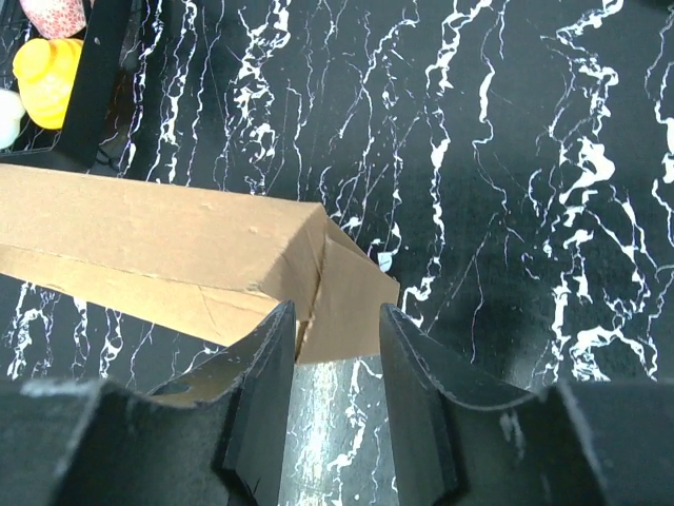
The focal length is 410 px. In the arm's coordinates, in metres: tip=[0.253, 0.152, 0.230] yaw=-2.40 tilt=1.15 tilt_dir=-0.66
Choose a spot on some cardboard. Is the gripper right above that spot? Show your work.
Cardboard: at (197, 263)
Spot straight below the gripper: (428, 339)
Gap right in the image ≈ -0.060 m
Gap up in the image ≈ 0.023 m
Image right, in the arm's axes = (cos(yaw), sin(yaw)) = (cos(-2.40), sin(-2.40)) = (-0.737, -0.675)
Image up, in the arm's axes = (-sin(yaw), cos(yaw)) = (0.675, -0.737)
Move = gap right × image right + gap up × image up = -0.060 × (-0.737, -0.675) + 0.023 × (0.675, -0.737) = (0.060, 0.024) m
Target = tip + move = (0.253, 0.152) + (0.060, 0.024) = (0.313, 0.176) m
Length of the move = √(0.060² + 0.024²) = 0.065 m
Lined up (within 0.02 m)? 0.065 ≥ 0.02, so no
